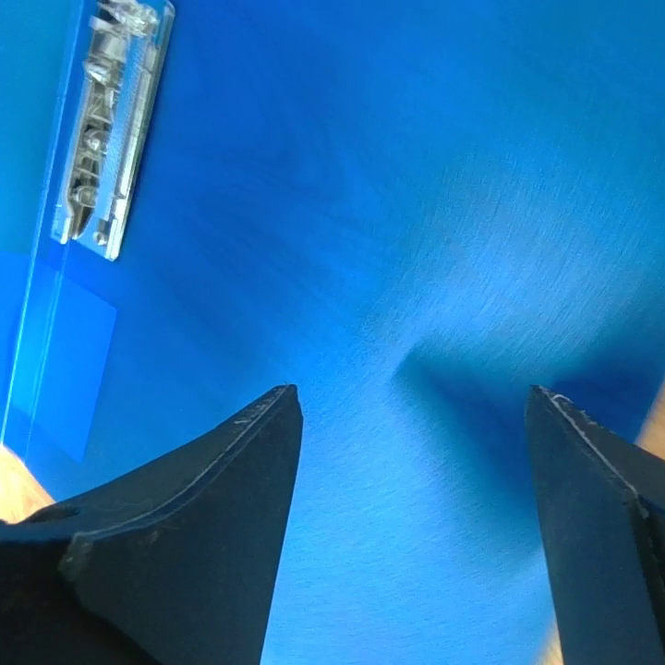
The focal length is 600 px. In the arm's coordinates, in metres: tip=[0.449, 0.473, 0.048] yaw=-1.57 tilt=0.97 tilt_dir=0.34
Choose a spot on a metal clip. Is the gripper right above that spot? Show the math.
Metal clip: pixel (130, 30)
Spot straight below the gripper: (448, 390)
Error right in the picture ~ -0.126 m
Error up in the picture ~ 0.132 m
Picture right, in the arm's axes = (cos(yaw), sin(yaw)) = (cos(-1.57), sin(-1.57)) = (0.001, -1.000)
Picture up, in the arm's axes = (-sin(yaw), cos(yaw)) = (1.000, 0.001)
Move = error right * picture right + error up * picture up = -0.126 * (0.001, -1.000) + 0.132 * (1.000, 0.001) = (0.132, 0.126) m
New position = tip + move = (0.449, 0.473) + (0.132, 0.126) = (0.581, 0.599) m
Distance to move = sqrt(0.132**2 + 0.126**2) = 0.182 m
Lined up (within 0.02 m)? 0.182 >= 0.02, so no
